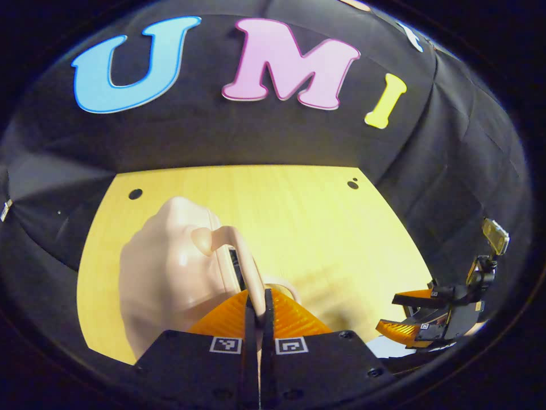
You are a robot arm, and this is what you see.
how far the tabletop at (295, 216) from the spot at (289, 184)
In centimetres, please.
14.2

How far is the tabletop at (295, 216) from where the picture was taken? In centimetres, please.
52.8

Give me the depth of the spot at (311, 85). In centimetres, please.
38.0

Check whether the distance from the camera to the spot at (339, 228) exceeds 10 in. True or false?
True

